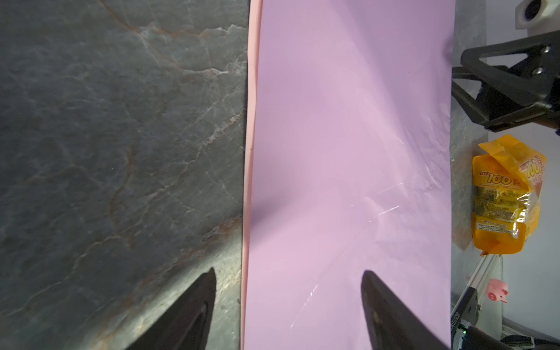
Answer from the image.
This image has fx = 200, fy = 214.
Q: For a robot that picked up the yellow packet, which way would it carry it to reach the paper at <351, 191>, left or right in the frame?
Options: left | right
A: left
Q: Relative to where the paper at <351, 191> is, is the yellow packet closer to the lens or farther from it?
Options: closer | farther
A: farther
